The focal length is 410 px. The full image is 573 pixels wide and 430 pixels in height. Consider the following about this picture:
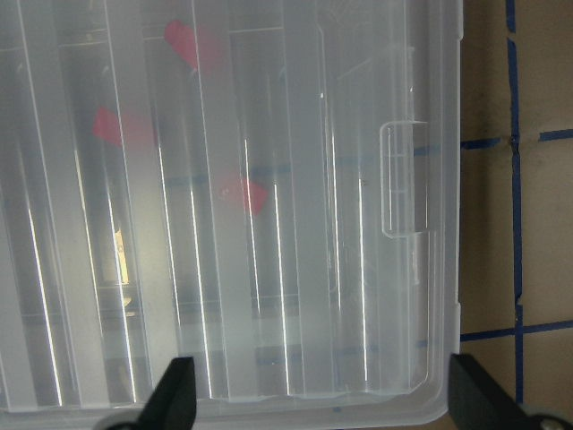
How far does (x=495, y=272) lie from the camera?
516 millimetres

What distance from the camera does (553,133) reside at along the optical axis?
48.9cm

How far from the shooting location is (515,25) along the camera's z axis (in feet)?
1.533

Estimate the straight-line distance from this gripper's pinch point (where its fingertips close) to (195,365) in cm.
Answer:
22.2

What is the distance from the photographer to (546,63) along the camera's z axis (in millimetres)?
475

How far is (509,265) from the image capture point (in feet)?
1.689

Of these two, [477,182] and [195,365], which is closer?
[195,365]

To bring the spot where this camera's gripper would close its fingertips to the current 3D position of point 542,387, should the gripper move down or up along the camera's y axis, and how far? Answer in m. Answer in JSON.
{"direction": "down", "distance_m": 0.171}

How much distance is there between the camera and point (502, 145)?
49.0 centimetres

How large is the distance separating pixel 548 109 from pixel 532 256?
7.01 inches

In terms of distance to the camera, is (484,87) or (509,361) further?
(509,361)

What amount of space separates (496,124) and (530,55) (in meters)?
0.086

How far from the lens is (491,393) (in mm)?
117

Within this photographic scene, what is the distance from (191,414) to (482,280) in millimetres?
465

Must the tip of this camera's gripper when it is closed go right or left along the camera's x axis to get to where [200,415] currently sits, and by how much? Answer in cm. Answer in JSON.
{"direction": "left", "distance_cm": 8.8}

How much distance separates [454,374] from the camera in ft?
0.459

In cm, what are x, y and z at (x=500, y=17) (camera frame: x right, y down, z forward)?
(23.5, -22.0, 46.6)

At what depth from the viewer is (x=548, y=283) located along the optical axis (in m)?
0.520

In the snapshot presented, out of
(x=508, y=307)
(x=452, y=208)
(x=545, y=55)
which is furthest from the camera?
(x=508, y=307)

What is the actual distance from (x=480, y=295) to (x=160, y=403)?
0.492m

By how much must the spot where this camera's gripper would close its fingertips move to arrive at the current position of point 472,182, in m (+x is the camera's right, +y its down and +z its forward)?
(0.206, -0.096, 0.337)

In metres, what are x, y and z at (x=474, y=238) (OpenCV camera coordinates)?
(0.224, 0.033, 0.508)

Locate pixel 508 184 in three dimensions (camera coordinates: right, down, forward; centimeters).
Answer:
(26.1, -3.3, 49.8)

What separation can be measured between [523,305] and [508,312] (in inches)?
0.81

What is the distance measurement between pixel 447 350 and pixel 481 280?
0.716 feet

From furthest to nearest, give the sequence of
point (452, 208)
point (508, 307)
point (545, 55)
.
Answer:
1. point (508, 307)
2. point (545, 55)
3. point (452, 208)
